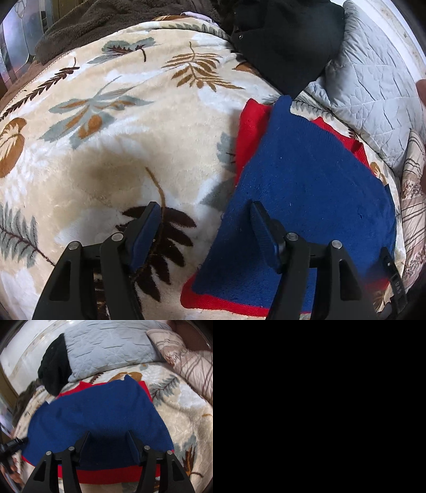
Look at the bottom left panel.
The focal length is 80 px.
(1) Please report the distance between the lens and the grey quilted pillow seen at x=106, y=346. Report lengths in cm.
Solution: Approximately 26.5cm.
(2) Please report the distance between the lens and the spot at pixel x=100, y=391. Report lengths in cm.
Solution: Approximately 18.4cm.
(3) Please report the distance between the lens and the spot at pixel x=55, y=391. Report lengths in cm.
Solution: Approximately 33.2cm.
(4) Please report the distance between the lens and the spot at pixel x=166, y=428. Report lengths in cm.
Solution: Approximately 10.0cm.
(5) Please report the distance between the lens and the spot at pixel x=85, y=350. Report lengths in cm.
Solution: Approximately 27.2cm.
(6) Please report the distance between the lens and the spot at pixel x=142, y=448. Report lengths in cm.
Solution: Approximately 7.3cm.
